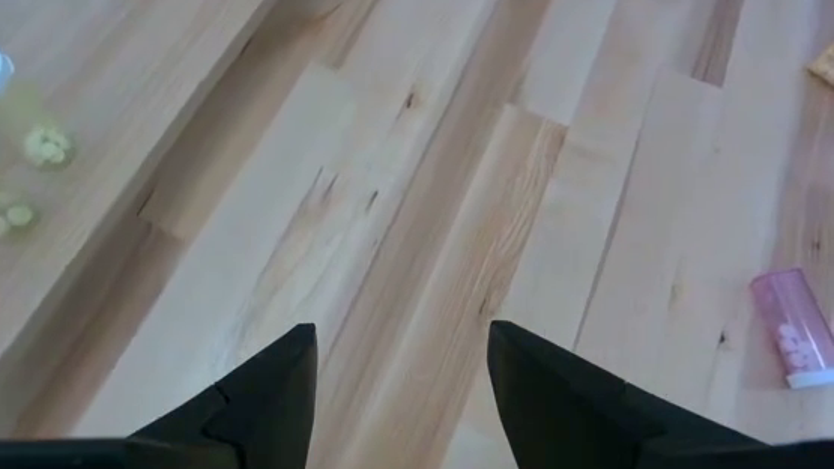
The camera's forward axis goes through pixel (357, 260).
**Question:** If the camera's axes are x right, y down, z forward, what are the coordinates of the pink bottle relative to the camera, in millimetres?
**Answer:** (247, 24, 278)

